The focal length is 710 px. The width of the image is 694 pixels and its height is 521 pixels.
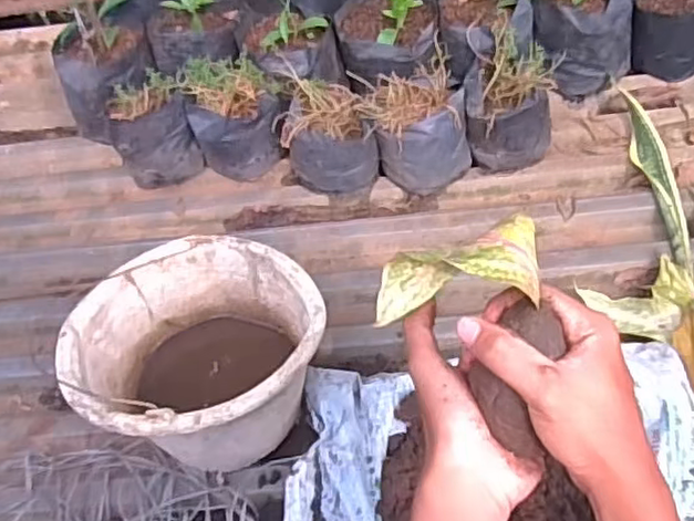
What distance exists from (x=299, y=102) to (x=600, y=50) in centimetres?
43.9

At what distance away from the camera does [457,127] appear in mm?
920

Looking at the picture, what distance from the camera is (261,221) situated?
3.346ft

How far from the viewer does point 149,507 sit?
76.9 centimetres

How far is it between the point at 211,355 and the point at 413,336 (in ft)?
1.684

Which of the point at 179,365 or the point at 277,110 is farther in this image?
the point at 277,110

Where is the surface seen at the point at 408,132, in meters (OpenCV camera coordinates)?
(0.082, -0.169, 0.909)

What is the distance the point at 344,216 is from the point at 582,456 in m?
0.670

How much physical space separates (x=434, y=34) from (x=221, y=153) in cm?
34.9

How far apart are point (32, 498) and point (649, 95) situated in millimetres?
962

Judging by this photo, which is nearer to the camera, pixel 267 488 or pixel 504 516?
pixel 504 516

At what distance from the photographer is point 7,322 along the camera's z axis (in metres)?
0.972

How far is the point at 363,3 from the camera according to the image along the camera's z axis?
1.031m

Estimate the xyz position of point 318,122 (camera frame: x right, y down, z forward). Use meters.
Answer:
(-0.038, -0.189, 0.951)

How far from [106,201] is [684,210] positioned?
819mm

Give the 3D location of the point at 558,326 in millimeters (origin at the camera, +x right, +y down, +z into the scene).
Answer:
(122, 37, 402)

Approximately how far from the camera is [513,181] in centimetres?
97.8

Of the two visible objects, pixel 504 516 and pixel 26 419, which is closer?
pixel 504 516

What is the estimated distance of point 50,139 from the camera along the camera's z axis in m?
1.177

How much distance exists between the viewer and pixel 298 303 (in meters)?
0.762

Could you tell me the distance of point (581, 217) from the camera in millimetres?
922

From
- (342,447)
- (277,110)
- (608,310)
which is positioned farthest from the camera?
(277,110)

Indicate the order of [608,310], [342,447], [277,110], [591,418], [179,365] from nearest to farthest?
[591,418], [342,447], [608,310], [179,365], [277,110]
